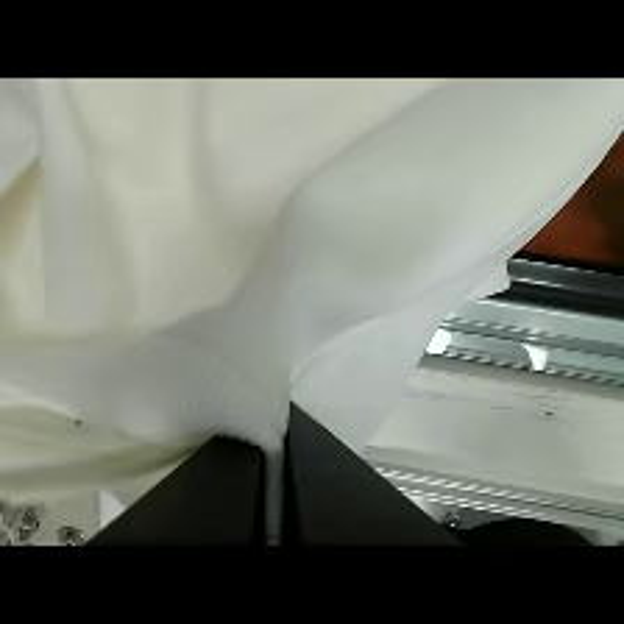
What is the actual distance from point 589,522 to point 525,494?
0.144ft

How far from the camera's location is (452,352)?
14.08 inches

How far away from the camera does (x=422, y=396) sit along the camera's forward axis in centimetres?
37.5

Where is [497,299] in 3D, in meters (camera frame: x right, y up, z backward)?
(0.119, 0.025, -0.337)

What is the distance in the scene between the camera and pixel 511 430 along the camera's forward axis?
378mm

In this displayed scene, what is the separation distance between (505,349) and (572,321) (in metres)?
0.036

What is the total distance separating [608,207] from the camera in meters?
0.303

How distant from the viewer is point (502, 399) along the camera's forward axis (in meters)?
0.368

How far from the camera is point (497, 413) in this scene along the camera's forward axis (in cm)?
37.4

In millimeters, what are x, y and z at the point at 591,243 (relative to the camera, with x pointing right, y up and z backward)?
(157, 50, -314)

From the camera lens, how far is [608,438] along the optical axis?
0.369 meters

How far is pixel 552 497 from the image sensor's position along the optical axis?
1.299 feet

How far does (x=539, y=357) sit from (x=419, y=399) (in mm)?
70

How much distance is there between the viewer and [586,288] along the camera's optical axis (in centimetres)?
32.6

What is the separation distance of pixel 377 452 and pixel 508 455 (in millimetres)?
78

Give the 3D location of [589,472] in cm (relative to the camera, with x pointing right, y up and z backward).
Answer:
(19.0, -7.6, -38.3)

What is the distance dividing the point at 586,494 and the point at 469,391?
0.103m

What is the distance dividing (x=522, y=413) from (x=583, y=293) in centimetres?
8.0
